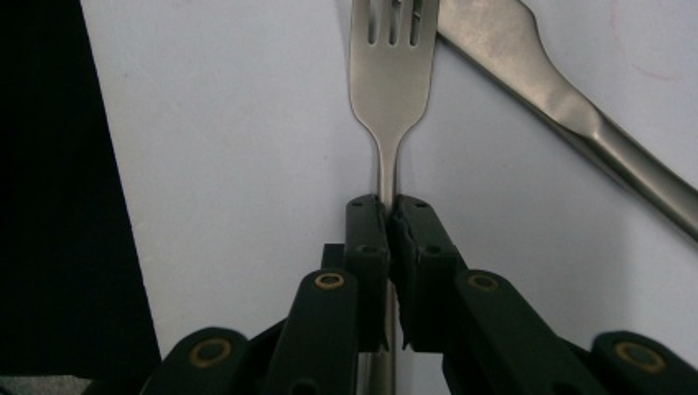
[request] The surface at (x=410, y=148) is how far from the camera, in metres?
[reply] 0.109 metres
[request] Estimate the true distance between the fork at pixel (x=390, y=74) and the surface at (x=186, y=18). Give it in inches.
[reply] 2.4 inches
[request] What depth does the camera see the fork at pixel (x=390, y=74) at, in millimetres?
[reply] 103 millimetres
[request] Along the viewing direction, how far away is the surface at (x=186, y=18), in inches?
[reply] 4.0 inches
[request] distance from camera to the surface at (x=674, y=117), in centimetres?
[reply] 11.0 centimetres
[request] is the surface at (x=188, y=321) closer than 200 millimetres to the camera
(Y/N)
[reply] Y
